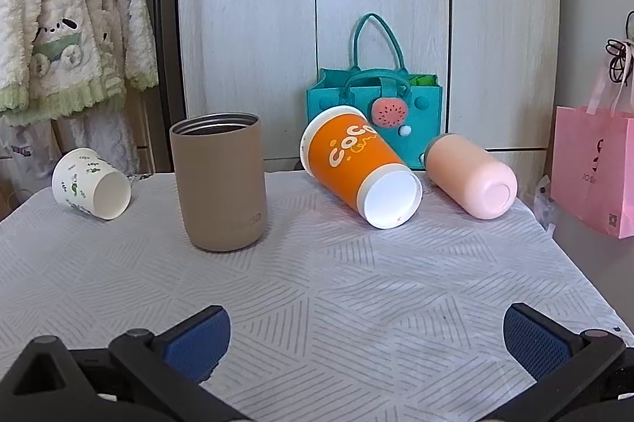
Carrying the pink bag at (599, 148) to the pink cup at (475, 179) means a horizontal move to the left in the frame.
The pink bag at (599, 148), as compared with the tan tumbler, is found further to the right in the image.
Pushing the pink bag at (599, 148) to the pink cup at (475, 179) moves it, in depth from the camera, closer
Relative to the teal bag at (403, 104), the orange cup at (342, 151) is, in the camera's directions, 4.0in to the left, 6.8in down and 19.0in back.
